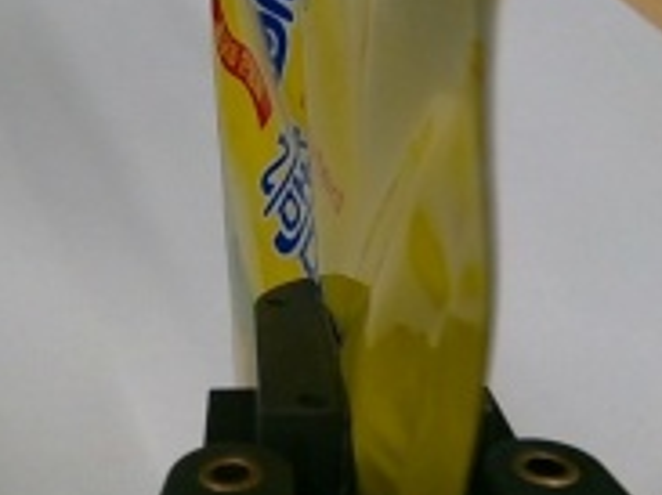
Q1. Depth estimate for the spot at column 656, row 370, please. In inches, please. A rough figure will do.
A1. about 14 inches

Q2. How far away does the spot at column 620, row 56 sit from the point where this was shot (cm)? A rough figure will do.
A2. about 49 centimeters

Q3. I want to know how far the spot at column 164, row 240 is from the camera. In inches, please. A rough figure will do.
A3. about 15 inches

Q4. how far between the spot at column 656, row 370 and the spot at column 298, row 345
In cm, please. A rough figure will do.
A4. about 30 centimeters

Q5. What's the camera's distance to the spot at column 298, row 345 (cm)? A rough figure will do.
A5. about 9 centimeters

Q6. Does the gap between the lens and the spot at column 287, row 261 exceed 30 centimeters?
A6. nope

